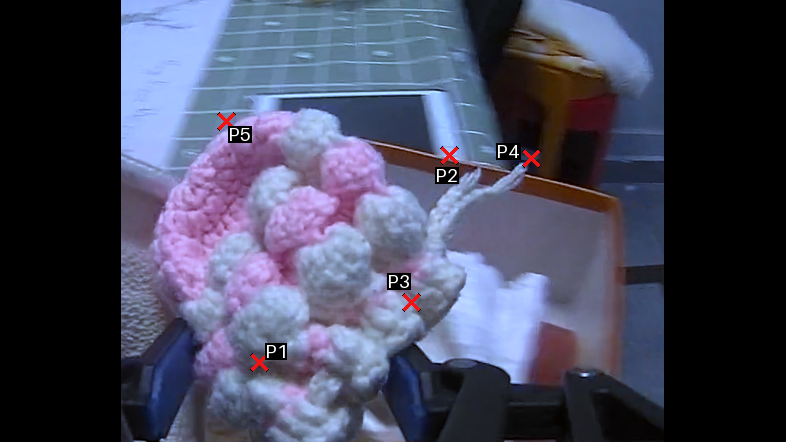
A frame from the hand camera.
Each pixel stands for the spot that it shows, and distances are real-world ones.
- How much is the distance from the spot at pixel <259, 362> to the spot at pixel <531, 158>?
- 1095 mm
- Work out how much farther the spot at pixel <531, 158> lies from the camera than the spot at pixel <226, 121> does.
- 579 mm
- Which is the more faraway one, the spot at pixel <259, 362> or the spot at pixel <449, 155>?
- the spot at pixel <449, 155>
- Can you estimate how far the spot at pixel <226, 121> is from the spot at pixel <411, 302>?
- 499 mm
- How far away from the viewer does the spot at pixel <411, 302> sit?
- 125 mm
